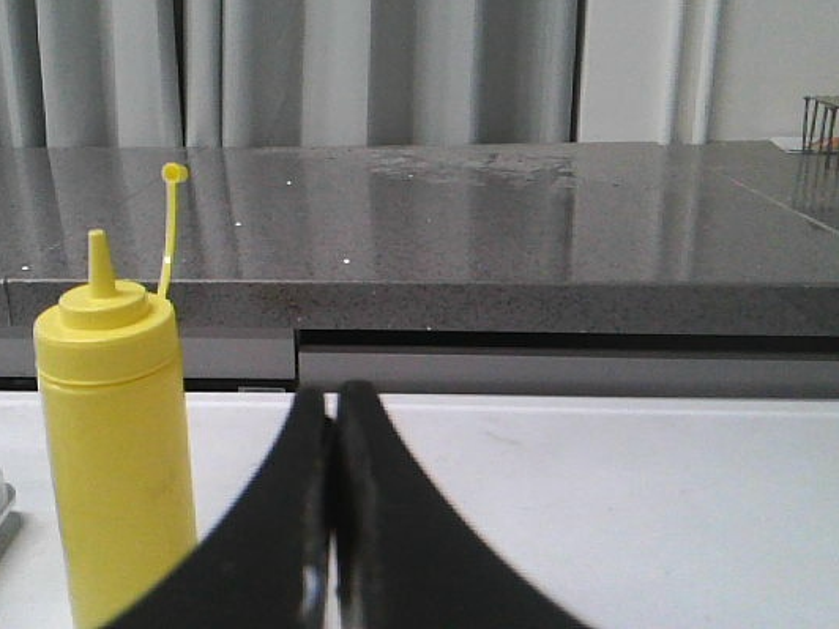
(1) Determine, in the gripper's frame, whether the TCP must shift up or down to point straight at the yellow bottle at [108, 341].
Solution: down
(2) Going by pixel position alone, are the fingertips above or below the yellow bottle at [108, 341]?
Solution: below
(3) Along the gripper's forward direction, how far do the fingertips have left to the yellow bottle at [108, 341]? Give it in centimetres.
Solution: 19.1 centimetres
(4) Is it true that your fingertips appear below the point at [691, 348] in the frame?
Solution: yes
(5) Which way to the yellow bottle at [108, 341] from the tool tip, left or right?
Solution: left
